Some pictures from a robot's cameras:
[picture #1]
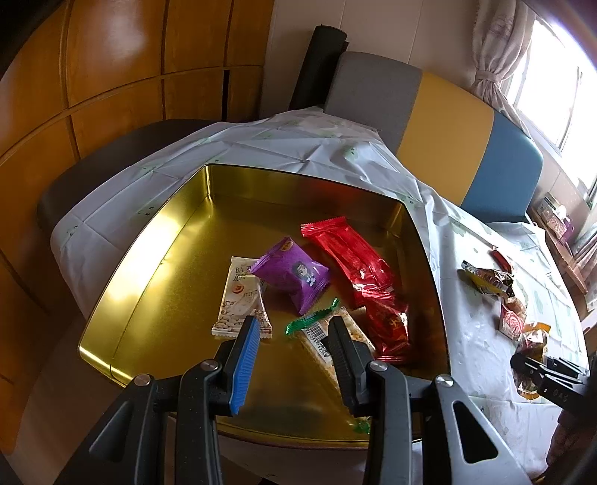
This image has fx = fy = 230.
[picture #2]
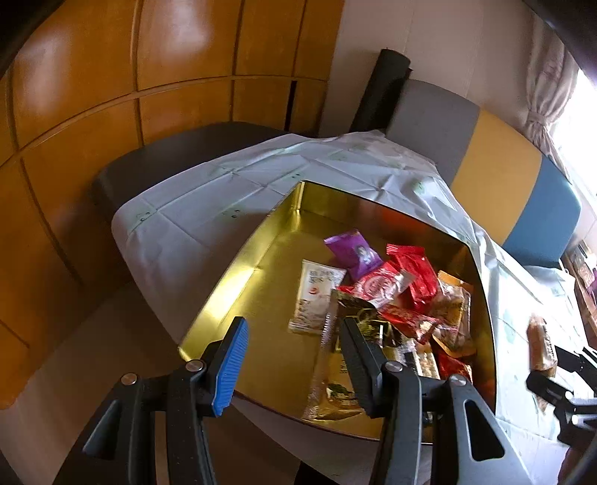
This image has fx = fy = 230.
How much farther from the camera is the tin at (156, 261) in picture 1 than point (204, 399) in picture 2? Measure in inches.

6.0 in

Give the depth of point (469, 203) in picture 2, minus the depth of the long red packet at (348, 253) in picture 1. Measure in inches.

21.2 in

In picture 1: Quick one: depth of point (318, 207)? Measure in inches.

12.0 in

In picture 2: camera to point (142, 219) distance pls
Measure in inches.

11.4 in

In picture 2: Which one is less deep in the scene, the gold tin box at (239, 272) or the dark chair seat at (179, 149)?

The gold tin box

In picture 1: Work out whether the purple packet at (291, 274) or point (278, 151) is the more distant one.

Point (278, 151)

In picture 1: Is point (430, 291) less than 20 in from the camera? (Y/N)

Y

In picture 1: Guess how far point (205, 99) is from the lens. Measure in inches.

31.7 in

